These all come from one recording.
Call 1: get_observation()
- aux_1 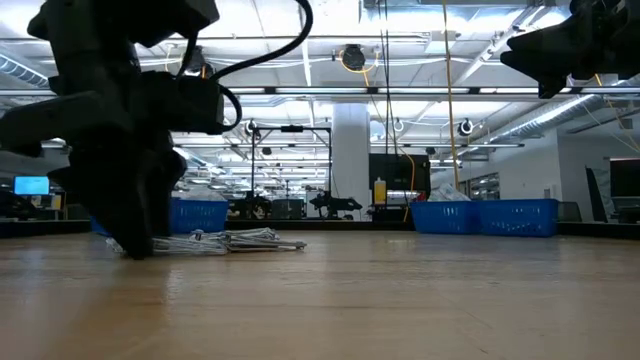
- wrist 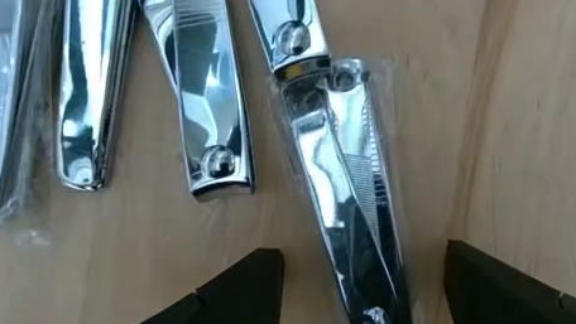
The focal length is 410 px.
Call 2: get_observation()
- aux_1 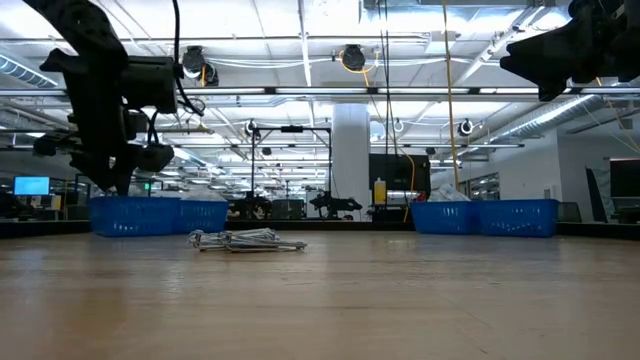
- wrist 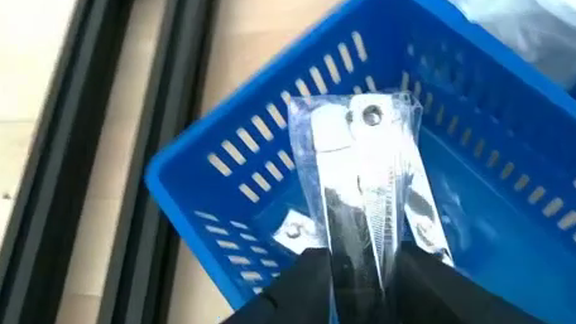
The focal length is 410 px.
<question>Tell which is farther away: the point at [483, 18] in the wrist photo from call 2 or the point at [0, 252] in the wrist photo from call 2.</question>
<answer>point at [0, 252] in the wrist photo from call 2</answer>
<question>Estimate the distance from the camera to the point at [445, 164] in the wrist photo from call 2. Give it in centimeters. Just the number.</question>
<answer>17.2</answer>
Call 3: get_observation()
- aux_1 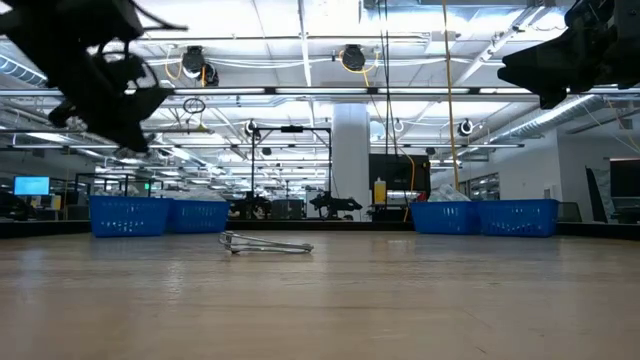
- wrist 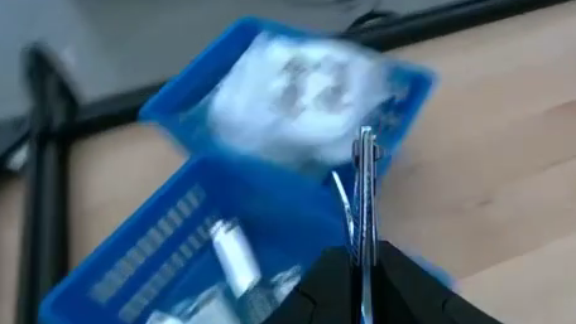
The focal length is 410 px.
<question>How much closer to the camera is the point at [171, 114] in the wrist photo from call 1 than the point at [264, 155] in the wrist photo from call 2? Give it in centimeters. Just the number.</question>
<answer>5.4</answer>
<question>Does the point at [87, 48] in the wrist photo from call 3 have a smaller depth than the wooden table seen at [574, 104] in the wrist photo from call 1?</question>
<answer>No</answer>
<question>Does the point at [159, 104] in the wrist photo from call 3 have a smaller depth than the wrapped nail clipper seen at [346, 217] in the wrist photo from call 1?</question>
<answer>No</answer>
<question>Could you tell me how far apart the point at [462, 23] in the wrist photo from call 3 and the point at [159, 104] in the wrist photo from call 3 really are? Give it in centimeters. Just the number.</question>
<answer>27.5</answer>
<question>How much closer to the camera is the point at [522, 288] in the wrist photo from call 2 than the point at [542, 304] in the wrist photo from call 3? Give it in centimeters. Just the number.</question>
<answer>6.8</answer>
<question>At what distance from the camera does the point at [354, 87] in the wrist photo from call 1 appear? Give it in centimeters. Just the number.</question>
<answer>10.1</answer>
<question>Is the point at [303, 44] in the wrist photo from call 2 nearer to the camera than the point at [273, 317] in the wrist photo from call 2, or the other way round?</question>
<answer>point at [273, 317] in the wrist photo from call 2</answer>
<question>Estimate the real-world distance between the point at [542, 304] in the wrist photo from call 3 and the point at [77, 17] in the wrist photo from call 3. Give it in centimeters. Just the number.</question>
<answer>227.3</answer>
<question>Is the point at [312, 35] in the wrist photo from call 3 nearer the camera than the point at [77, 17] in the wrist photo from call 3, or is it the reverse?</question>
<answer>point at [312, 35] in the wrist photo from call 3</answer>
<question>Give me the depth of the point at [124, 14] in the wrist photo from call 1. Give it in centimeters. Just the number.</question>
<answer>10.8</answer>
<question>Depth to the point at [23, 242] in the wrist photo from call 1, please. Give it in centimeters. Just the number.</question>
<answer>11.5</answer>
